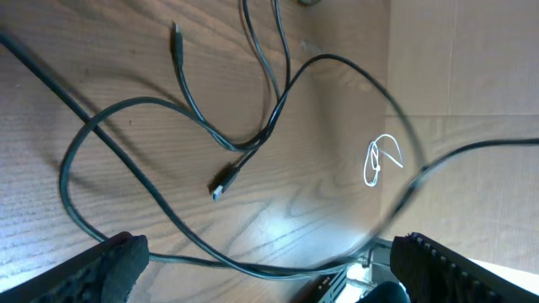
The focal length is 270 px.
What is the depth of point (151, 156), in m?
0.230
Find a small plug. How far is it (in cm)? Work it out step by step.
Pixel: (223, 179)
Opposite edges: (211, 194), (235, 166)
Size in the image = sqrt((235 - 211)^2 + (194 - 166)^2) = 37 px
True size: about 4.3 cm
Distance = focal length * true size / size in the image = 270 * 4.3 / 37 = 31.4 cm
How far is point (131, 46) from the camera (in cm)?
21.0
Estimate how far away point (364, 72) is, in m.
0.666
